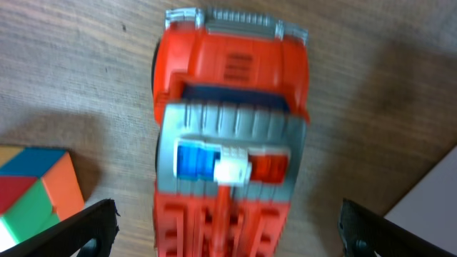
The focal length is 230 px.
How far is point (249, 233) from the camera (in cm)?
7.7
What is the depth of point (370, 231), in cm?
7.4
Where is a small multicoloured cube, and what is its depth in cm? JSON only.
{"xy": [40, 192], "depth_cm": 11.8}
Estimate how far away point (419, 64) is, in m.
0.12
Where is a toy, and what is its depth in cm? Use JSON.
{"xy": [230, 61], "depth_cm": 7.2}
